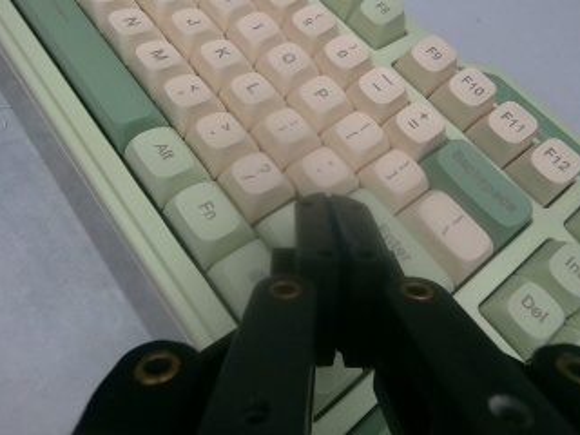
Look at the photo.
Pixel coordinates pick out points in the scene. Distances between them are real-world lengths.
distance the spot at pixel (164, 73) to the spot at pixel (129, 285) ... 7.0 cm.
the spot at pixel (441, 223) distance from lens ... 11.7 cm.
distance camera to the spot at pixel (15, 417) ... 10.4 cm.
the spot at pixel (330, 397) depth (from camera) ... 8.9 cm.
